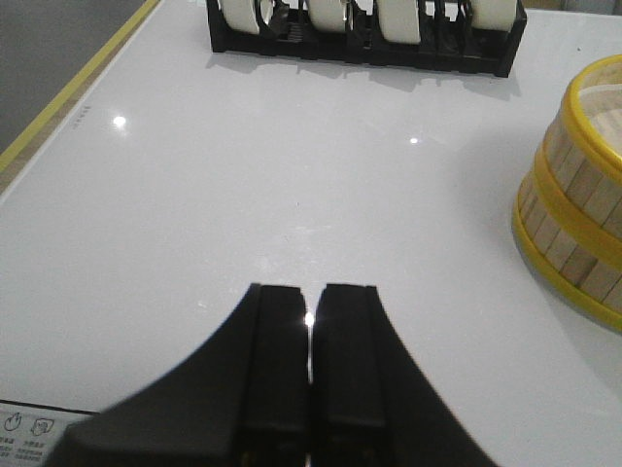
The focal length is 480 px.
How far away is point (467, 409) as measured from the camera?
0.326 m

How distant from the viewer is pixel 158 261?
0.406 metres

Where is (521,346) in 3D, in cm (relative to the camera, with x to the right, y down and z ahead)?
(15.7, 10.1, 36.0)

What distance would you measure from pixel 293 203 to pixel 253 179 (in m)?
0.053

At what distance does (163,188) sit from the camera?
469 millimetres

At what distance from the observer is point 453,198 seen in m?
0.470

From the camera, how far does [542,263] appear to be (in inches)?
15.67

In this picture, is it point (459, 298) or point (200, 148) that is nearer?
point (459, 298)

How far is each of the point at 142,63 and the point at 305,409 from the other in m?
0.642

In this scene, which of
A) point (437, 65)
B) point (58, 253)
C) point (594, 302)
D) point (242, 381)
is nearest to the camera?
point (242, 381)

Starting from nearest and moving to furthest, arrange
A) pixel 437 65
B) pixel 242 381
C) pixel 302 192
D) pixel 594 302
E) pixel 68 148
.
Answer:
pixel 242 381
pixel 594 302
pixel 302 192
pixel 68 148
pixel 437 65

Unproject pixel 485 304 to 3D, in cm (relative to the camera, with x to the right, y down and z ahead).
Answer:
(14.0, 7.4, 38.6)

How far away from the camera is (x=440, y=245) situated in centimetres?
42.7

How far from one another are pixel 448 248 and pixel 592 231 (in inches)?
4.50

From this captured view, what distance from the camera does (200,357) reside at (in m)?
0.083

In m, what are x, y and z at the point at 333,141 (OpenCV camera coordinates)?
(0.024, -0.078, 0.529)

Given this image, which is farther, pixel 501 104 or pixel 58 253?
pixel 501 104

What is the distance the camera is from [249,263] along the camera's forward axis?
0.407 m

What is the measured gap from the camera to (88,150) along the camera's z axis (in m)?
0.505

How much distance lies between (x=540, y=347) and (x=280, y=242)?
0.223 meters

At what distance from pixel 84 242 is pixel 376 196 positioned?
0.889 ft

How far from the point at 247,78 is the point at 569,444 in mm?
510

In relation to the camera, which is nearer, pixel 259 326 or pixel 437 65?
pixel 259 326
